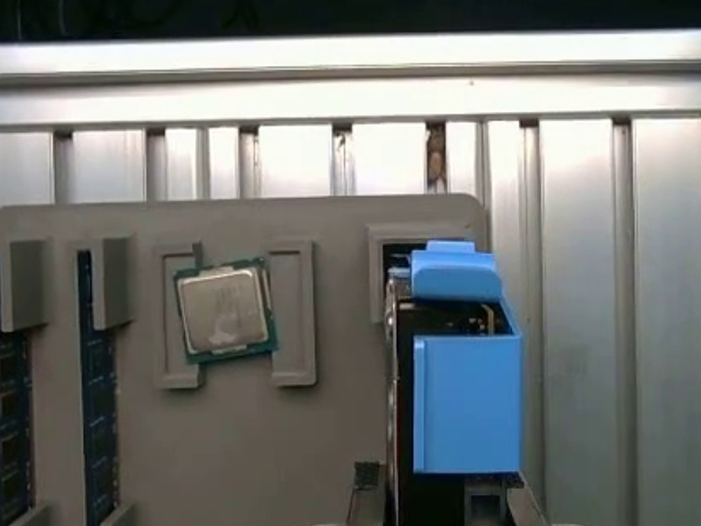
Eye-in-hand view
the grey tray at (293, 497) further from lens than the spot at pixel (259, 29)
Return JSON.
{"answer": false}

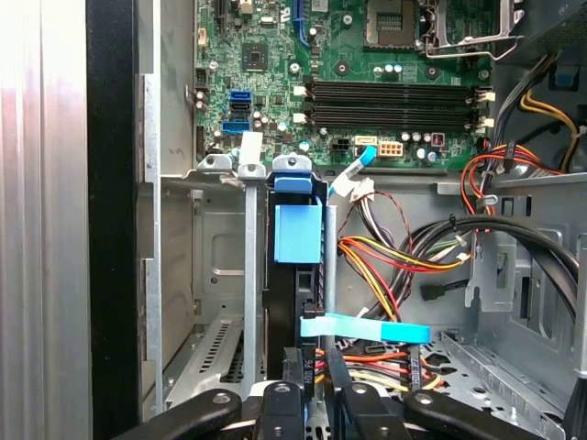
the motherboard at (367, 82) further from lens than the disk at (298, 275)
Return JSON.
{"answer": true}

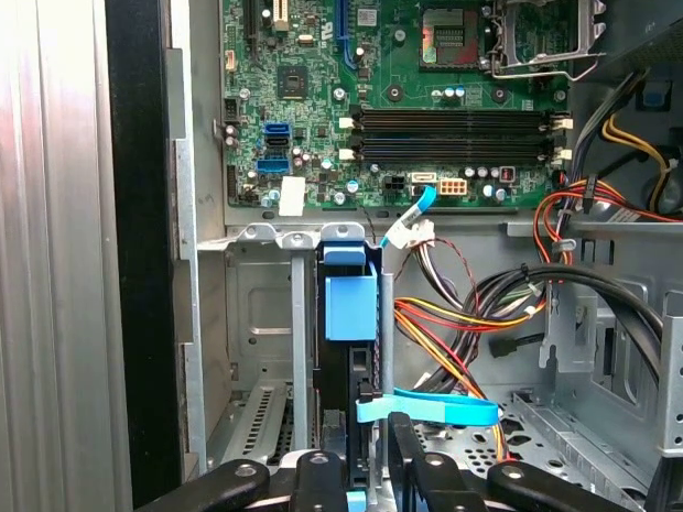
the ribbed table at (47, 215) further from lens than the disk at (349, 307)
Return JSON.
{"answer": true}

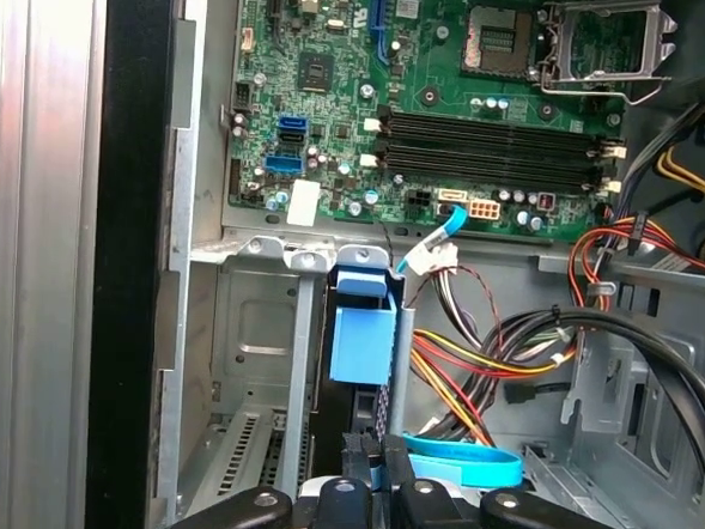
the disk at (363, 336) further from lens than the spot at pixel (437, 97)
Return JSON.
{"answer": false}

